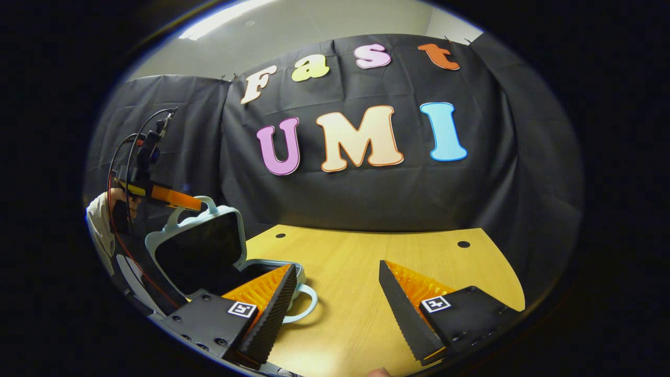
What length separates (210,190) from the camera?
0.84 metres

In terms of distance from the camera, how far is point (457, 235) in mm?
565

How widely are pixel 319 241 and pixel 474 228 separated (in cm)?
75.1

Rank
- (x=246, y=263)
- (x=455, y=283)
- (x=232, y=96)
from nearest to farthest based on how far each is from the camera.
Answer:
(x=455, y=283) < (x=246, y=263) < (x=232, y=96)

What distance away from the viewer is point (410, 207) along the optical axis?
26.51 inches

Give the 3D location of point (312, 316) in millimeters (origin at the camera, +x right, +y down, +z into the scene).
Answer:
(-57, 351, 306)

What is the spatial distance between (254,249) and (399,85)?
1.12 metres

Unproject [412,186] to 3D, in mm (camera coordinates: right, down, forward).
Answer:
(326, -29, 654)

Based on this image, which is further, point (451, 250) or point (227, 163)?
point (227, 163)

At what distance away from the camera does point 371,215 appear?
2.422 ft

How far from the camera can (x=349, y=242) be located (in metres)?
0.68

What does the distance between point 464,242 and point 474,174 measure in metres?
0.34

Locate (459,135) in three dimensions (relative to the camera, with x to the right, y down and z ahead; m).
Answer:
(0.547, -0.286, 0.544)

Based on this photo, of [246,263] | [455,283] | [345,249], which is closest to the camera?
[455,283]

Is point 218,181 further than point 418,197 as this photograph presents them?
Yes

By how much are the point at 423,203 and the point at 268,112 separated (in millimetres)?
954

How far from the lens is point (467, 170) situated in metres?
0.56

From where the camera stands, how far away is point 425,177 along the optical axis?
62.9cm

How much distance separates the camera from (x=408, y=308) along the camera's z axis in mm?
70

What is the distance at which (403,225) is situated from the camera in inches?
27.67

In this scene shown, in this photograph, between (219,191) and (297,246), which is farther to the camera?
(219,191)

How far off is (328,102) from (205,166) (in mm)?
845

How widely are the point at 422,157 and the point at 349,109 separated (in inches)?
15.84
